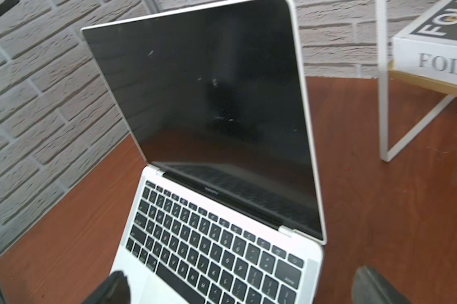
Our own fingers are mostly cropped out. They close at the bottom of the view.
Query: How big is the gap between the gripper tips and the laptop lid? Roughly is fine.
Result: 18 centimetres
